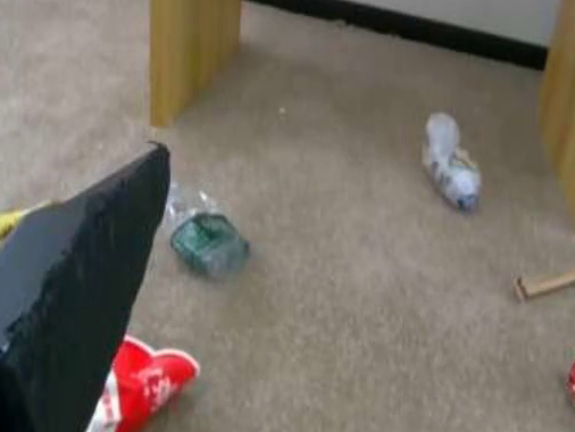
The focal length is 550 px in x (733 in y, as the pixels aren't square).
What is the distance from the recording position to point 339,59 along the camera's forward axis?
3.888 ft

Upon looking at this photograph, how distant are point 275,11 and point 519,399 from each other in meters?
1.032

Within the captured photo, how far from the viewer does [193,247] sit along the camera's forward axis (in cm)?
63.4

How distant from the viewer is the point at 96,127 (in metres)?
0.864

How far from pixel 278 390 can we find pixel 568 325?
1.184 feet

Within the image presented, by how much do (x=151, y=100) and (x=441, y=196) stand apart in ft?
1.533

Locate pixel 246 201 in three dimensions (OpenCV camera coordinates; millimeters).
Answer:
(-54, -16, 758)

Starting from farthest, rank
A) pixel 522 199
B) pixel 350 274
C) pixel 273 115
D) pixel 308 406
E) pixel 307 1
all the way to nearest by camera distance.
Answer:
pixel 307 1, pixel 273 115, pixel 522 199, pixel 350 274, pixel 308 406

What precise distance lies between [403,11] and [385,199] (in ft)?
2.208

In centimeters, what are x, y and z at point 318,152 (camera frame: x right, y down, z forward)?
(5.3, -7.7, 87.6)

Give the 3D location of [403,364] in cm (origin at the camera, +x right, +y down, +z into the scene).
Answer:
(12.4, 11.6, 56.8)

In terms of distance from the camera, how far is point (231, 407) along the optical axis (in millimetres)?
517

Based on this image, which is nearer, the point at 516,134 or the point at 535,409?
the point at 535,409

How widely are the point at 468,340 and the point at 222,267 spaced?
28.8 centimetres

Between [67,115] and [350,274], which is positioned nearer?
[350,274]

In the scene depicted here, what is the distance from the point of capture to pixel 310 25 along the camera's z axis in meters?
1.328

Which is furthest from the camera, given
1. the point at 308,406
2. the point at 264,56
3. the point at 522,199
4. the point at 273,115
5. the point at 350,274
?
the point at 264,56

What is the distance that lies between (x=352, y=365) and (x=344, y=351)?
16 millimetres

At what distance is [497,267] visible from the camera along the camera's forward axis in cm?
70.1

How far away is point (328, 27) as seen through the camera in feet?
4.370

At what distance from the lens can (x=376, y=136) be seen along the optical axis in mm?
934

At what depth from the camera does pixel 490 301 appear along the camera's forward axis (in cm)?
64.8

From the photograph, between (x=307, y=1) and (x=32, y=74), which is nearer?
(x=32, y=74)
